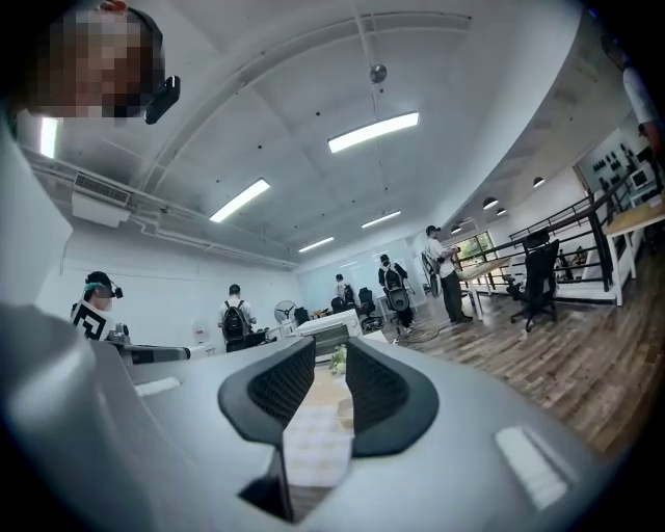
The point at [429, 139] appears at a camera distance of 8.9 feet.
The range from the camera to the point at [321, 266] is 19.2 feet.
The depth of the point at [197, 233] is 9.9 feet.
A straight line from the point at [321, 266] to the point at [240, 266] would be 9.3 feet long.
From the lens, the point at [227, 282] is about 11.5 feet away.
Checking the point at [206, 158] against the point at [240, 266], the one with less depth is the point at [206, 158].
